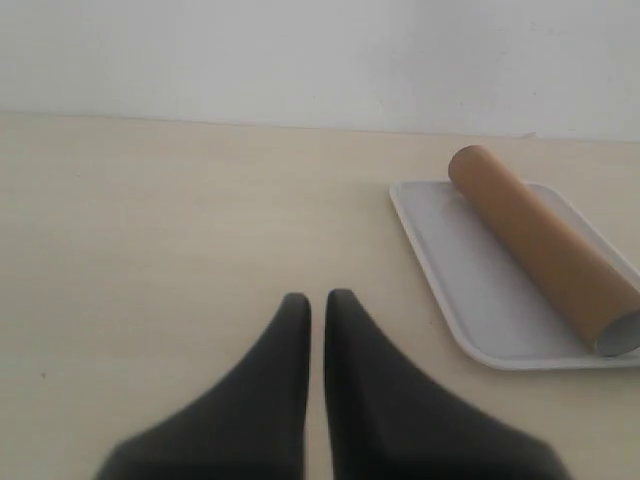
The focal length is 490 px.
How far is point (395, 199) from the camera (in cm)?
50.7
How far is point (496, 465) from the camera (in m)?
0.051
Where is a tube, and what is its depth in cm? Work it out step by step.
Pixel: (540, 242)
Opposite edges: (524, 269), (571, 229)
Apparent size = √((571 - 524)² + (269 - 229)²) = 62 px
Real size ≈ 4.8 cm
Distance from the camera = focal length · real size / apparent size = 490 · 4.8 / 62 = 37.9 cm
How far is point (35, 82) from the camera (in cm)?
61.3
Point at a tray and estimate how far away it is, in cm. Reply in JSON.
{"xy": [456, 259], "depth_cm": 43.7}
